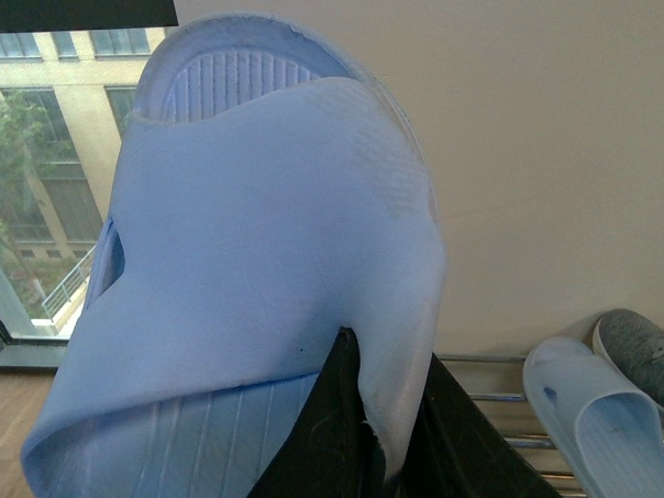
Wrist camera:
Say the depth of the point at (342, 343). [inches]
3.2
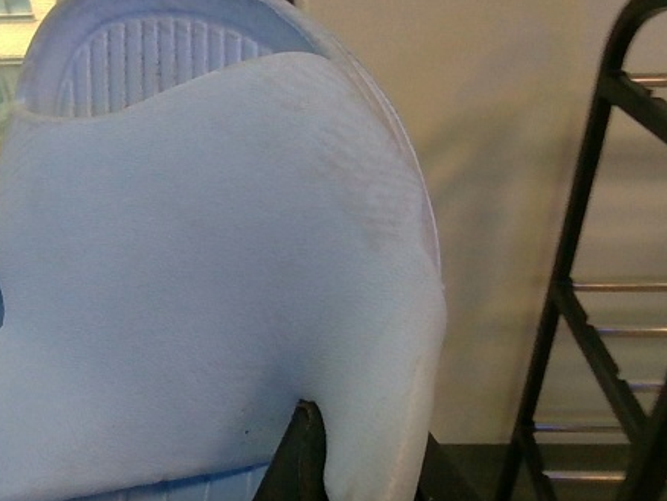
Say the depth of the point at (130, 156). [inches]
4.5
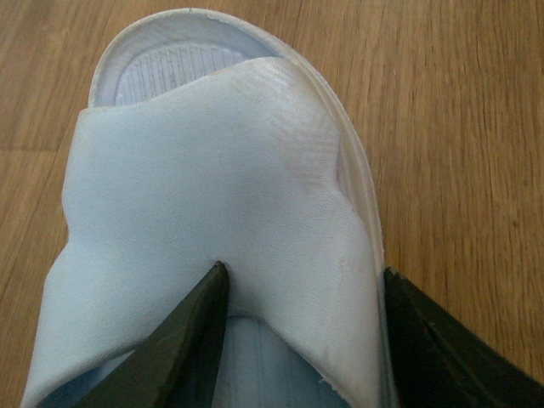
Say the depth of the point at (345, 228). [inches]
3.4
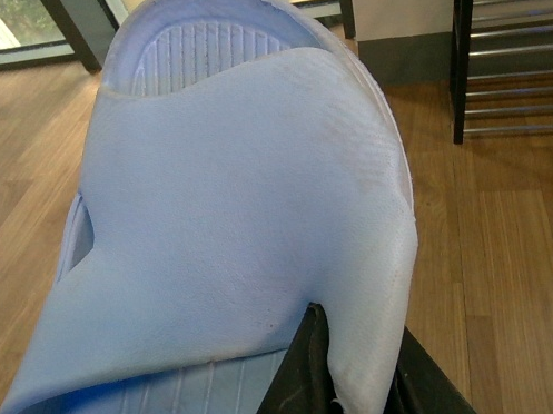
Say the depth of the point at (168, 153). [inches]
5.2
